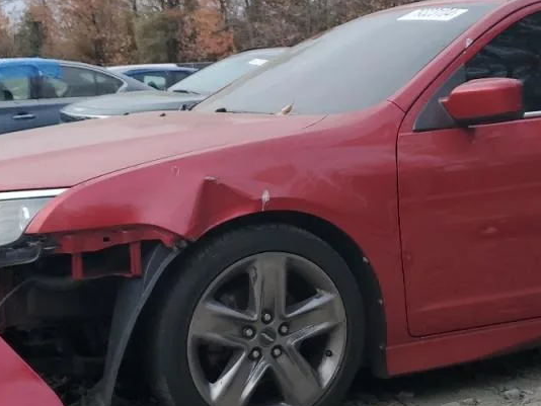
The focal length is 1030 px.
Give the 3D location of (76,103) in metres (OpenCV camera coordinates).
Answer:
(-1.83, -0.94, 10.00)

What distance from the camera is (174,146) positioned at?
11.8 feet

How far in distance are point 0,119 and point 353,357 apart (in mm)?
8307

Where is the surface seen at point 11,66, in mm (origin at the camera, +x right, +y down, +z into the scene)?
(-2847, -1503, 11697)

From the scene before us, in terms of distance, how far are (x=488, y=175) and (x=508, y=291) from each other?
1.50 ft

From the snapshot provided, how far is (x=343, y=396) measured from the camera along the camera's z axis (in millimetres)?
3780

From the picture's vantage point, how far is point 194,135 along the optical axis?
3750mm

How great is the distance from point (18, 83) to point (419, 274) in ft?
28.1

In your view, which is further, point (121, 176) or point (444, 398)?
point (444, 398)

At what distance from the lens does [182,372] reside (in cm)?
340

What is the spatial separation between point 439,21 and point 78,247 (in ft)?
5.96

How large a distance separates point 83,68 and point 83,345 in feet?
28.2

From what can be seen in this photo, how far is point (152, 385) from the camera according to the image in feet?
11.3

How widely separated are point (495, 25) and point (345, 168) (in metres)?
0.94

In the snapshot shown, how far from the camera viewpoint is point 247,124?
3.88 metres

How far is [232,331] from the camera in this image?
3.49 metres

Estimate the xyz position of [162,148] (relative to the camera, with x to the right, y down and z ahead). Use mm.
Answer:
(-369, -187, 3590)

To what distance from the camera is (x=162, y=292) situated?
342 cm

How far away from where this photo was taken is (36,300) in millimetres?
3499
